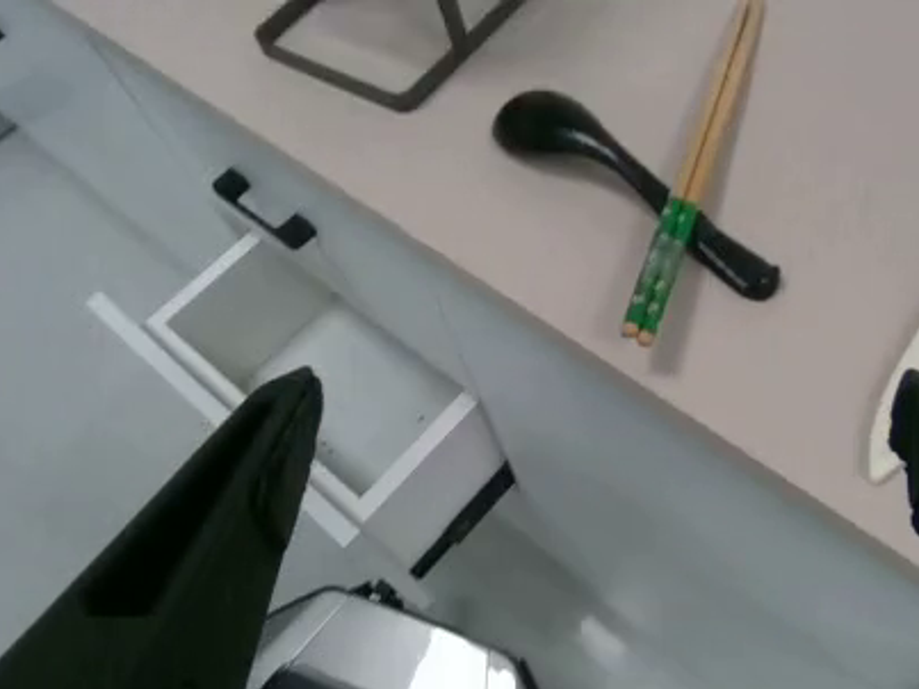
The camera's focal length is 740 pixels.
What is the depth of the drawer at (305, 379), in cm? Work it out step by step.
Actual size ≈ 35.7 cm
Opposite edges: (189, 285), (474, 517)
Apparent size = √((474 − 189)² + (517 − 285)²) = 367 px
Depth = focal length × actual size ÷ apparent size = 740 × 35.7 ÷ 367 = 72.0 cm
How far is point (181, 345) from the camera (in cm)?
71.8
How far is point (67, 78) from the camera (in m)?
0.73
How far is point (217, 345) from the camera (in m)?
0.77
